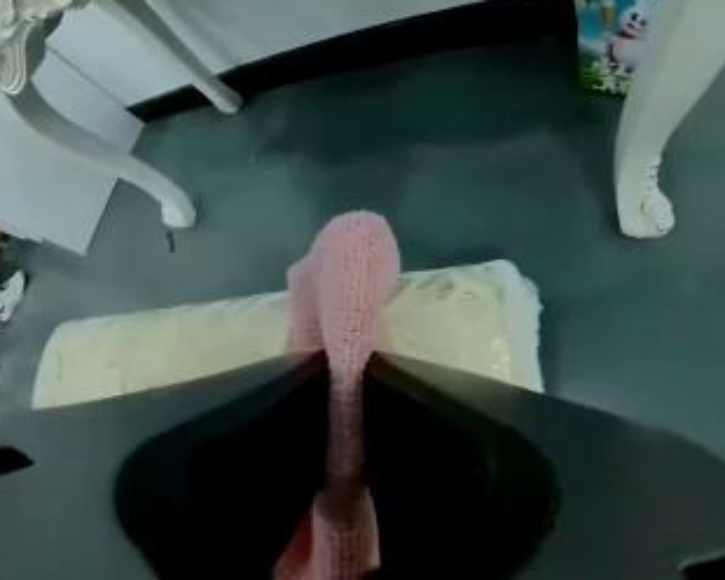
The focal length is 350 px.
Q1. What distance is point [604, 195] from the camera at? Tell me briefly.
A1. 0.460 m or so.

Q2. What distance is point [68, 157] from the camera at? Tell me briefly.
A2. 0.551 m or so.

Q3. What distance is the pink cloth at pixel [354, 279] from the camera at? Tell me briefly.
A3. 0.115 m or so.

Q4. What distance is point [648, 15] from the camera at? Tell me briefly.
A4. 0.291 m or so.

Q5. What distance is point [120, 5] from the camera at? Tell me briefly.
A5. 0.506 m or so.

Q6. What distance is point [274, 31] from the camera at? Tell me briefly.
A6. 0.664 m or so.

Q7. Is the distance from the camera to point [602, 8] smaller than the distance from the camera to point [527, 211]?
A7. Yes.

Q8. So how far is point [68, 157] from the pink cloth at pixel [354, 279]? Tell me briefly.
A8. Looks like 0.771 m.

